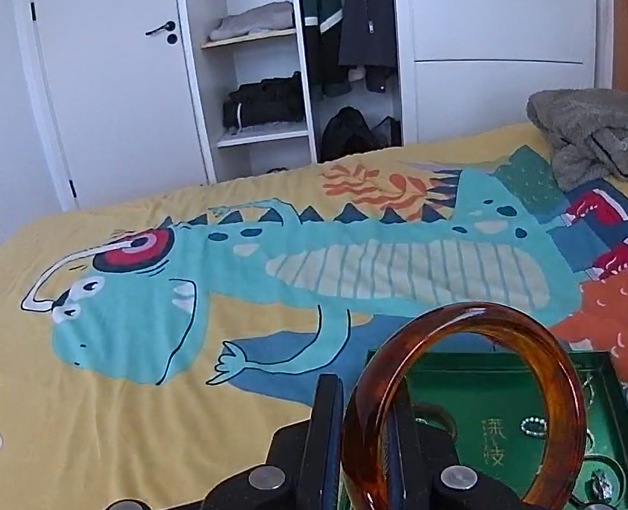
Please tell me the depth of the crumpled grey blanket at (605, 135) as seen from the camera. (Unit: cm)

around 72.8cm

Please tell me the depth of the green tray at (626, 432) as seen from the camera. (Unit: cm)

around 37.8cm

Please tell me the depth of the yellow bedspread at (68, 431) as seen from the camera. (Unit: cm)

around 50.8cm

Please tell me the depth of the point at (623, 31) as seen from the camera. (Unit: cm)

around 104.8cm

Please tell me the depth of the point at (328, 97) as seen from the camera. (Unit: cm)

around 169.3cm

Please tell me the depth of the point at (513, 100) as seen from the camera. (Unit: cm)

around 145.0cm

